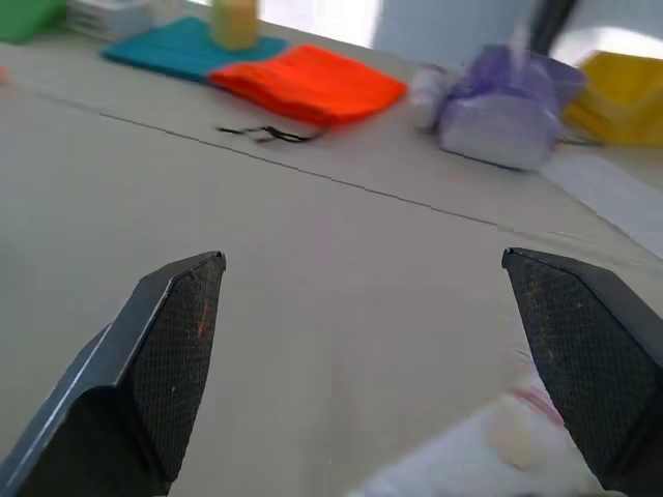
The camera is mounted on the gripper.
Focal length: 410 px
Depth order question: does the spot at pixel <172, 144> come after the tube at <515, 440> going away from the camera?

yes

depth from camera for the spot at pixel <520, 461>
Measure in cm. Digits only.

17.1

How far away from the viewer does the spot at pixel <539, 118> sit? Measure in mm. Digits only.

369

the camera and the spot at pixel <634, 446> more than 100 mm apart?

no

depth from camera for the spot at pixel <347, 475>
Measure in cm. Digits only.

15.6

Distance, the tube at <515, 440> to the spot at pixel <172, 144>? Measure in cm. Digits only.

30.4

